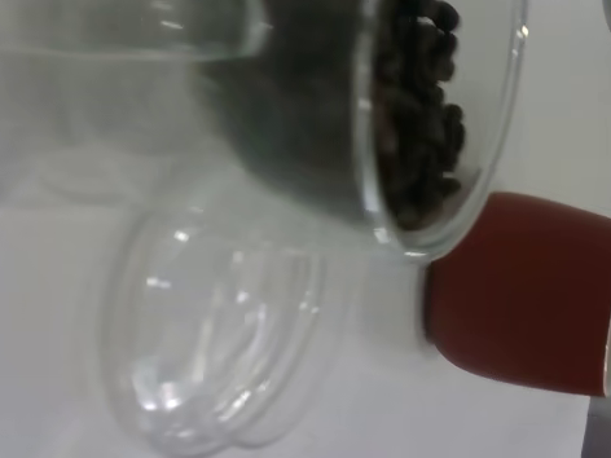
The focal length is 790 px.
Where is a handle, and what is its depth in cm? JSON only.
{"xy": [61, 4], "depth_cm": 16.4}
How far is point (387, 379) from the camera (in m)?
0.363
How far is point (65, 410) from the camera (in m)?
0.188
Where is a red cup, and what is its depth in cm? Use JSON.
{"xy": [532, 302], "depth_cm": 35.4}
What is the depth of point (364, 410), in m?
0.346
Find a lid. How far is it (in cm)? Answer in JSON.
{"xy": [222, 318], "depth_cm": 23.8}
